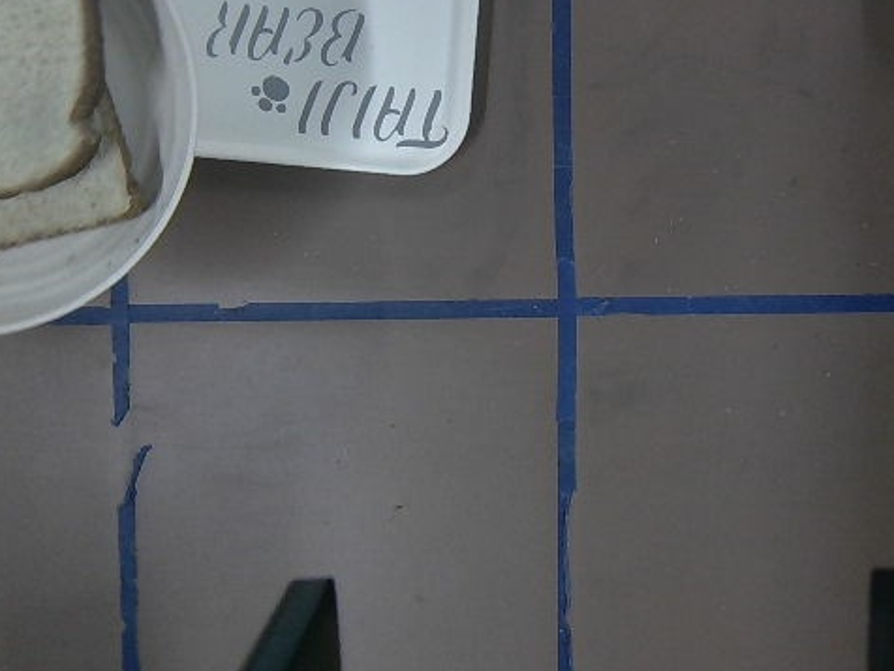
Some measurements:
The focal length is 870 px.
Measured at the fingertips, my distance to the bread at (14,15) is 285 mm.
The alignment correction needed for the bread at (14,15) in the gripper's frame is 195 mm to the left and 133 mm up.
